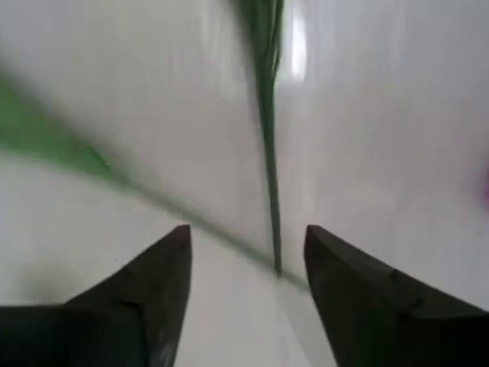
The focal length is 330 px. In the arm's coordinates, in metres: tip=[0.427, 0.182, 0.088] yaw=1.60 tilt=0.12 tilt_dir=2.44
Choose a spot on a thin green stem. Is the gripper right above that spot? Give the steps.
Thin green stem: at (271, 153)
Spot straight below the gripper: (226, 177)
Gap right in the picture ~ 0.025 m
Gap up in the picture ~ 0.014 m
Picture right, in the arm's axes = (cos(yaw), sin(yaw)) = (cos(1.60), sin(1.60)) = (-0.029, 1.000)
Picture up, in the arm's axes = (-sin(yaw), cos(yaw)) = (-1.000, -0.029)
Move = gap right * picture right + gap up * picture up = 0.025 * (-0.029, 1.000) + 0.014 * (-1.000, -0.029) = (-0.015, 0.025) m
Goal = tip + move = (0.427, 0.182) + (-0.015, 0.025) = (0.412, 0.207) m
Length of the move = sqrt((-0.015)**2 + 0.025**2) = 0.029 m
Lined up (within 0.02 m)? 0.029 >= 0.02, so no
